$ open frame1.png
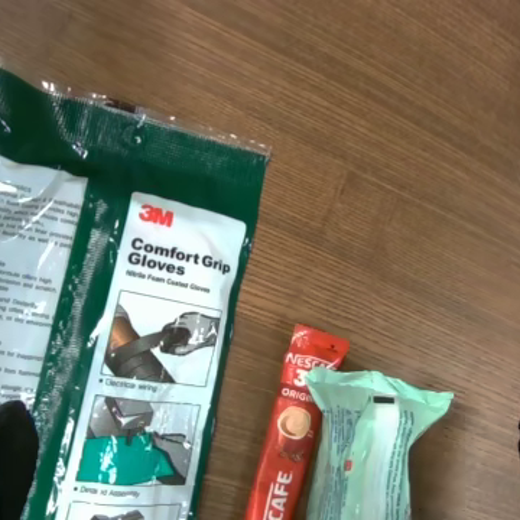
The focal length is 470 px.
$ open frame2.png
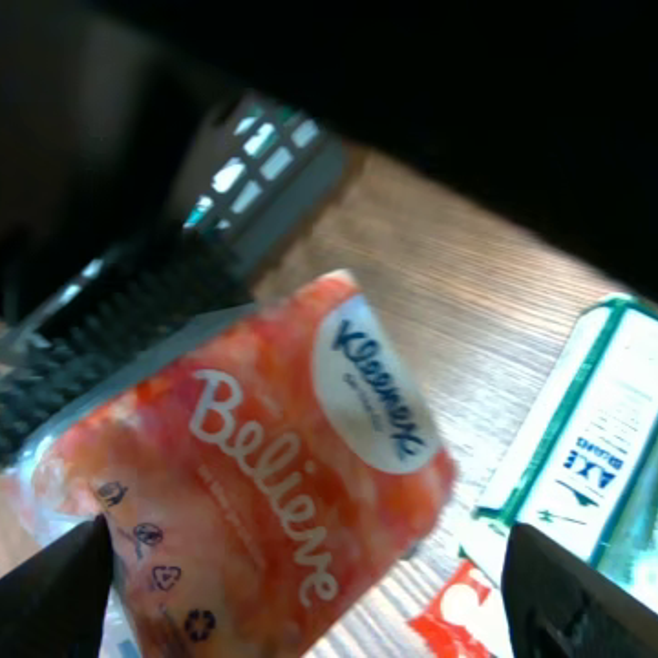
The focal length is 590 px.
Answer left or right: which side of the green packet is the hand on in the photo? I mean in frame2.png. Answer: left
